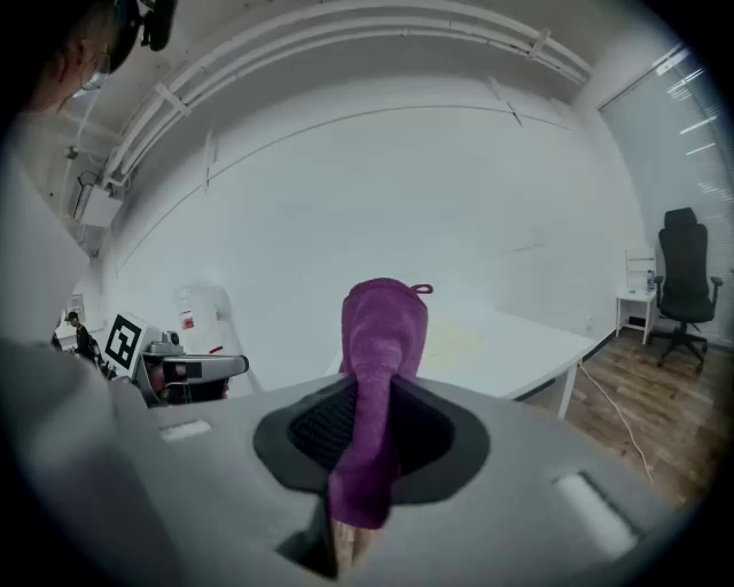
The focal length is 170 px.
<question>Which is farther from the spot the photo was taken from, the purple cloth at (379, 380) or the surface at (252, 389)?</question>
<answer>That's the surface at (252, 389).</answer>
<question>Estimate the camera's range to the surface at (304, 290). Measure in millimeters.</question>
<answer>It's about 947 mm away.</answer>
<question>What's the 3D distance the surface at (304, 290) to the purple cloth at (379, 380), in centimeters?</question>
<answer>93 cm</answer>
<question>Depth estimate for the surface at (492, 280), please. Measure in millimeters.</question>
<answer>Looks like 865 mm.</answer>
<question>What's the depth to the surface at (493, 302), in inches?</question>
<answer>I'd say 34 in.</answer>
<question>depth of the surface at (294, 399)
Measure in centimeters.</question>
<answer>It's roughly 7 cm from the lens.</answer>
